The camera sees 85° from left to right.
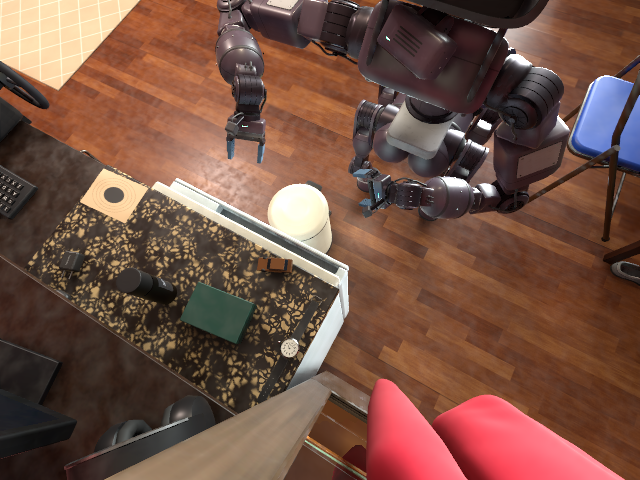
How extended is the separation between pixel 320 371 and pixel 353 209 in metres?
0.794

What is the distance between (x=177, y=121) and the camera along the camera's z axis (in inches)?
81.42

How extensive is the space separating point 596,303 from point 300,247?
147.0cm

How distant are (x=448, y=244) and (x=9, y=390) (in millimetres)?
1608

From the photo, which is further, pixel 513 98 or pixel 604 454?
pixel 604 454

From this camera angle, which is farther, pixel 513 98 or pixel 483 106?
pixel 483 106

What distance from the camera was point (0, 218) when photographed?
101.3cm

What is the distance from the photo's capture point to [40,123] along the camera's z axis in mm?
2148

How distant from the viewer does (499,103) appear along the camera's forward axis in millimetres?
791

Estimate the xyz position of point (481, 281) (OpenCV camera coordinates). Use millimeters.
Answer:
(748, 192, 1631)

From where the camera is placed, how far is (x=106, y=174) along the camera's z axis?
0.875 meters

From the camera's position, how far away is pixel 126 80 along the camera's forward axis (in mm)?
2202

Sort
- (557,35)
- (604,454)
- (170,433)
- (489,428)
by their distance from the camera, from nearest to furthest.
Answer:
(489,428), (170,433), (604,454), (557,35)

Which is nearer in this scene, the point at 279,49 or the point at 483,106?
the point at 483,106

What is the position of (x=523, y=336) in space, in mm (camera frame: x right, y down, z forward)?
(891, 422, 1541)

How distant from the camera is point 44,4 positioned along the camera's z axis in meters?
2.483

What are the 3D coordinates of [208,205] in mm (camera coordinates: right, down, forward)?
(-292, -90, 921)

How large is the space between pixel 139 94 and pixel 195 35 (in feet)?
1.769

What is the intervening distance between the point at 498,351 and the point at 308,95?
165.6 centimetres

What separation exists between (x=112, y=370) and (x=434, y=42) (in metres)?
0.836

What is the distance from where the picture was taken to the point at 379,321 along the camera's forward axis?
5.285ft

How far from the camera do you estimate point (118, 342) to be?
63.8 cm

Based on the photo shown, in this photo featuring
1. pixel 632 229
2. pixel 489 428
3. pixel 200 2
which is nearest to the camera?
pixel 489 428
